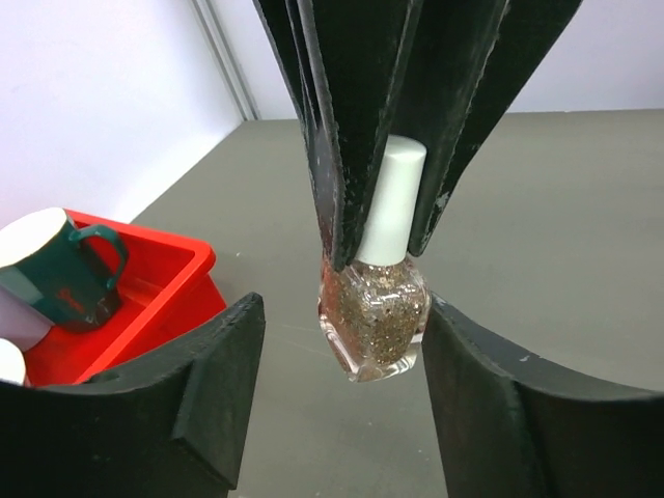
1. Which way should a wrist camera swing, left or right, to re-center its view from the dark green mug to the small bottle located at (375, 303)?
right
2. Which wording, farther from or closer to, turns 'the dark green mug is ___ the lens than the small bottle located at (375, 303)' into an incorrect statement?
closer to
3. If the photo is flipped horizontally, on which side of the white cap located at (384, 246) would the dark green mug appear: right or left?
right
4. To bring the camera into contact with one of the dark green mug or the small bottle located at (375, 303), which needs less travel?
the small bottle
